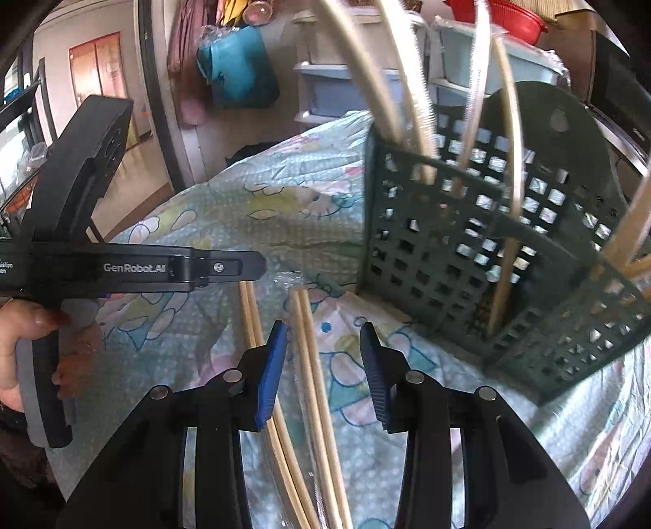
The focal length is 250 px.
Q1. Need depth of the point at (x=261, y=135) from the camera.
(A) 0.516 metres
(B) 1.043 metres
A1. B

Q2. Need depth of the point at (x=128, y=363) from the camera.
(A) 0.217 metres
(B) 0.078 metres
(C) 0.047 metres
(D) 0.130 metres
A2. D

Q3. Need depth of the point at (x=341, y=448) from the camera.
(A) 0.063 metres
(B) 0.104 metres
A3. B

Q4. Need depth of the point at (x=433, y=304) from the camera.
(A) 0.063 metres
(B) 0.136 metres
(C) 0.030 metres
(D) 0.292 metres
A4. B

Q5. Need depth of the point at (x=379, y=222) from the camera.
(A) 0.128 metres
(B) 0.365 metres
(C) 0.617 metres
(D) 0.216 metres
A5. A

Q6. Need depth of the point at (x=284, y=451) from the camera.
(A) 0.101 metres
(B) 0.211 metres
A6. A

